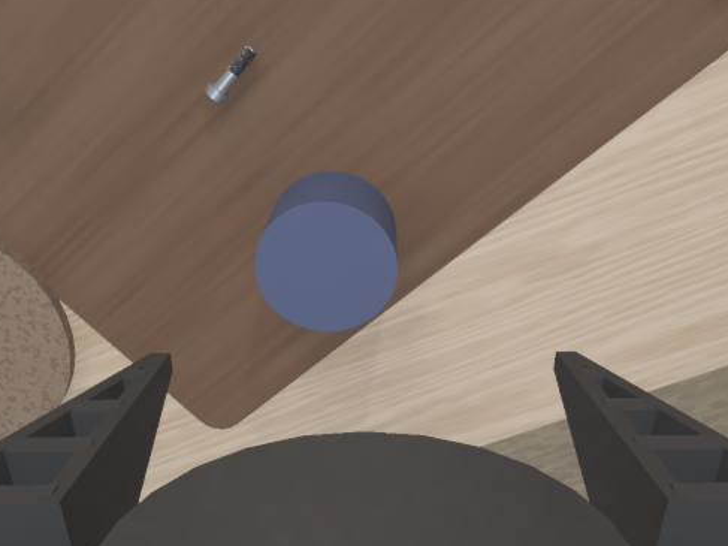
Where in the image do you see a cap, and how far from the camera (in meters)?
(328, 252), 0.186 meters

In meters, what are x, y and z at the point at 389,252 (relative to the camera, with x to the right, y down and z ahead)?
(0.007, -0.006, 0.186)

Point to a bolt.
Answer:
[230,75]

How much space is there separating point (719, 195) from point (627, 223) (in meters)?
0.027

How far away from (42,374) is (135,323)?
37 mm

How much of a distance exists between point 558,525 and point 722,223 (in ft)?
0.569

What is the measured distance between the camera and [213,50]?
191mm

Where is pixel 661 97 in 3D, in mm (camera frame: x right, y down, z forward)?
(83, -49, 193)

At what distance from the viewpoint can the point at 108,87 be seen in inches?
7.71

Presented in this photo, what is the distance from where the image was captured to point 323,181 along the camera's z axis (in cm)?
19.5

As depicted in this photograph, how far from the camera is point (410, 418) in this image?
24.2 centimetres

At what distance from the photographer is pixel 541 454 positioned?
1267 mm

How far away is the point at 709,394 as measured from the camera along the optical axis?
1.202m

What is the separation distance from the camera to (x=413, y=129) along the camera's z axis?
0.199 meters

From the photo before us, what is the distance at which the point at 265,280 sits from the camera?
190 mm
